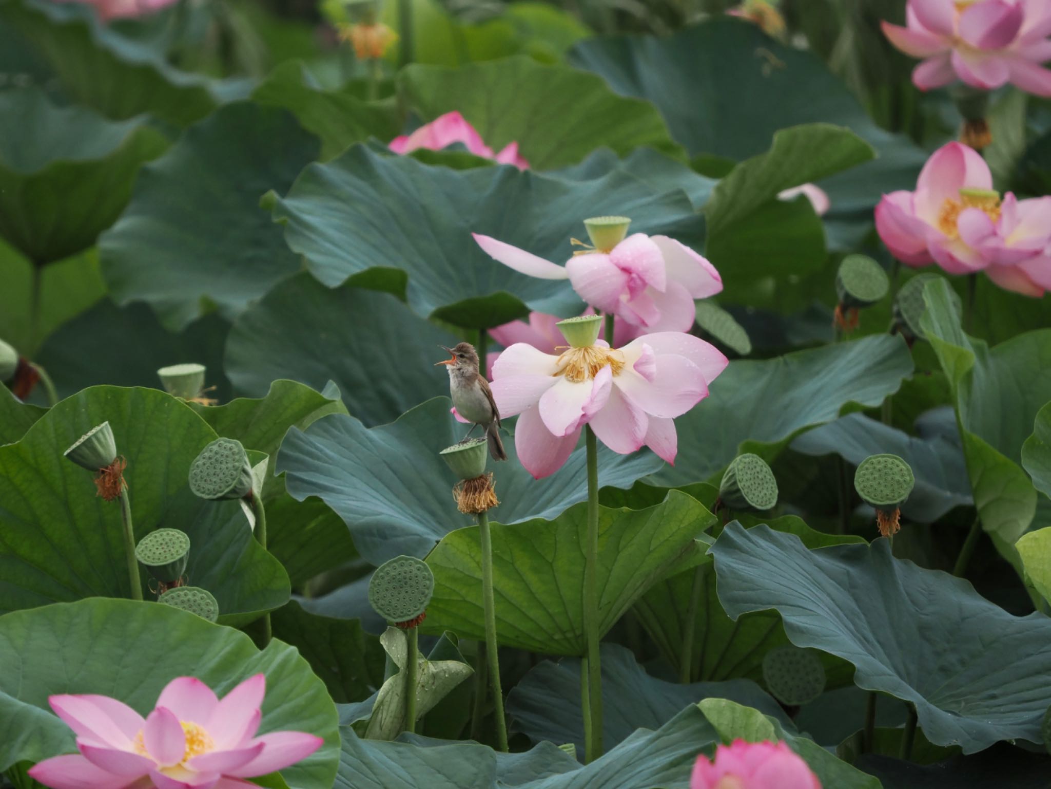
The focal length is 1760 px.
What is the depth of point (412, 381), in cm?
283.6
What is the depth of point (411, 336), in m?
2.88
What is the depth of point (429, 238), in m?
2.93
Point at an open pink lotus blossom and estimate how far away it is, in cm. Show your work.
Position in the image: (626, 279)
Opposite edges: (479, 245), (721, 289)
Span in the image = √((721 − 479)² + (289 − 245)²) = 246 px
Actual span ≈ 31.1 cm
Distance from the camera = focal length × actual span ÷ span in the image = 1760 × 31.1 ÷ 246 = 222.5 cm
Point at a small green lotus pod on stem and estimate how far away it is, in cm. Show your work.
Position in the image: (405, 614)
Opposite edges: (399, 557), (413, 729)
Span in the image = √((413 − 399)² + (729 − 557)²) = 173 px
Actual span ≈ 19.5 cm
Distance from the camera = focal length × actual span ÷ span in the image = 1760 × 19.5 ÷ 173 = 198.4 cm
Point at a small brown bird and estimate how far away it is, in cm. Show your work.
Position in the image: (473, 396)
Opposite edges: (453, 348), (499, 458)
Span in the image = √((499 − 453)² + (458 − 348)²) = 119 px
Actual span ≈ 13.7 cm
Distance from the camera = focal length × actual span ÷ span in the image = 1760 × 13.7 ÷ 119 = 202.6 cm
